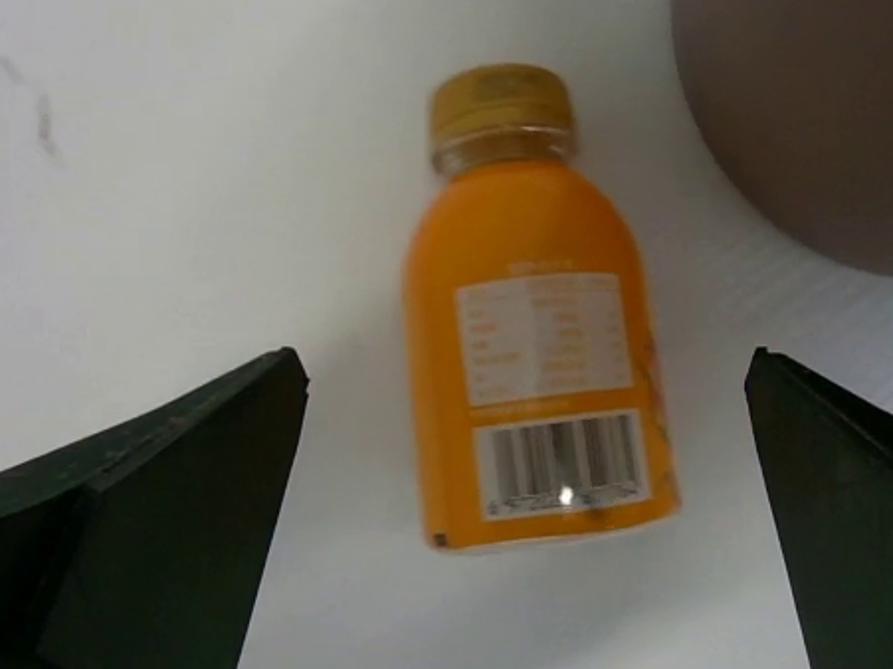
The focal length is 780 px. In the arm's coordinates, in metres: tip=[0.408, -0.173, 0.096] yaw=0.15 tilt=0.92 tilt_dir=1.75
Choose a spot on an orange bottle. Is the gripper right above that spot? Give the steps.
Orange bottle: pixel (535, 375)
Spot straight below the gripper: (529, 366)
Gap right in the image ≈ 0.001 m
Gap up in the image ≈ -0.002 m
Image right, in the arm's axes = (cos(yaw), sin(yaw)) = (cos(0.15), sin(0.15)) = (0.989, 0.149)
Image up, in the arm's axes = (-sin(yaw), cos(yaw)) = (-0.149, 0.989)
Move = gap right · image right + gap up · image up = 0.001 · (0.989, 0.149) + (-0.002) · (-0.149, 0.989) = (0.001, -0.002) m
Goal = tip + move = (0.408, -0.173) + (0.001, -0.002) = (0.409, -0.175) m
Distance to move = √(0.001² + (-0.002)²) = 0.002 m
Lined up (within 0.02 m)? 0.002 < 0.02, so yes
